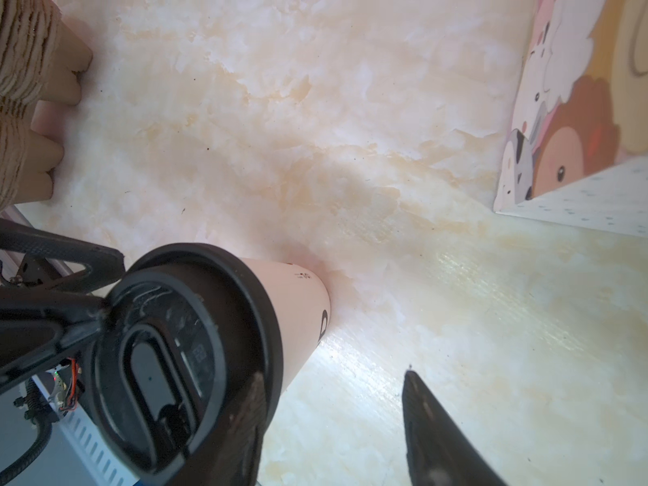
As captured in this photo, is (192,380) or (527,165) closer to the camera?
(192,380)

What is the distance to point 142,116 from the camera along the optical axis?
0.280 metres

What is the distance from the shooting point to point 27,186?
0.973 feet

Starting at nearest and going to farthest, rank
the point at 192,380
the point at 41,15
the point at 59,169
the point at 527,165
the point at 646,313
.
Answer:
the point at 192,380 → the point at 527,165 → the point at 646,313 → the point at 41,15 → the point at 59,169

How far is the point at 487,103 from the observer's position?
17.5 centimetres

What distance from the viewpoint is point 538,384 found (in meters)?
0.166

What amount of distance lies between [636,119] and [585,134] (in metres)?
0.022

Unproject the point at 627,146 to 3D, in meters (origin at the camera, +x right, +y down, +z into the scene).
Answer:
(0.074, -0.022, 0.063)

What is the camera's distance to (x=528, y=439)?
168 millimetres

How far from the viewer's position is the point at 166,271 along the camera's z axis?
103 millimetres

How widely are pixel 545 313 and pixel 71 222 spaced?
0.449 metres

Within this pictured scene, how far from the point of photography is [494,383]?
6.87 inches

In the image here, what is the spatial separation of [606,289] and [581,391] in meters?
0.058

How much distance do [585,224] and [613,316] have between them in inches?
2.06

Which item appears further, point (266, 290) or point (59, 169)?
point (59, 169)

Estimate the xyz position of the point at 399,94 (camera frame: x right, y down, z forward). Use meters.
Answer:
(0.056, -0.103, 0.195)

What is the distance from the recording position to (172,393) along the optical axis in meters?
0.100

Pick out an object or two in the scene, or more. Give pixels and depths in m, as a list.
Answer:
- paper wall (297,303): 0.141 m
